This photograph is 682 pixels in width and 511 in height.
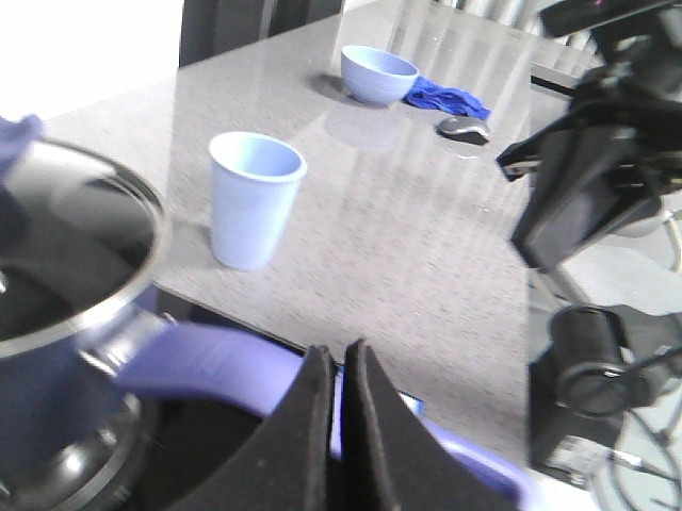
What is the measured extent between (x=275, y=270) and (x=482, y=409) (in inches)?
8.76

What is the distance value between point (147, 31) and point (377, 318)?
551 millimetres

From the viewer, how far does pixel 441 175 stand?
795mm

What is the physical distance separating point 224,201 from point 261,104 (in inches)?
16.71

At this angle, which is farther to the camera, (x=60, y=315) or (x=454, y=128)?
(x=454, y=128)

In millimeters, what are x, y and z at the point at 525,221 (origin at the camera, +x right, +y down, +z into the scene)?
(94, -6, 268)

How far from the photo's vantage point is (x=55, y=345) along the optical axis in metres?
0.20

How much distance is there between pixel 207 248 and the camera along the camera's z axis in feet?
1.67

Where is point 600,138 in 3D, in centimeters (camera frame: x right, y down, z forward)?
(13.4, -4.9, 27.5)

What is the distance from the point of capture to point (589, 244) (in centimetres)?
27.4

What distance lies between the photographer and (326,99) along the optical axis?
36.84 inches

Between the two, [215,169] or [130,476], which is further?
[215,169]

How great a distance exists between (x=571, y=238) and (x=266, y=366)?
0.17m

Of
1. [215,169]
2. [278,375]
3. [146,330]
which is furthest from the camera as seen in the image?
[215,169]

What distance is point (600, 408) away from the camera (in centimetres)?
46.6

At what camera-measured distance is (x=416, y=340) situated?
1.574ft

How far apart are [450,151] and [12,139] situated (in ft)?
2.43

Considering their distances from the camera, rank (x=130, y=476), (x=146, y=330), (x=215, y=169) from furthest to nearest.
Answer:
(x=215, y=169)
(x=130, y=476)
(x=146, y=330)

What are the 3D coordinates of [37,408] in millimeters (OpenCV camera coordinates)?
(-122, 70, 213)

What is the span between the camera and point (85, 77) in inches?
26.55

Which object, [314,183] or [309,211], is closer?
[309,211]

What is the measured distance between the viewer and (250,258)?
0.49 metres

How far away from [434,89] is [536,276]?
55.0cm
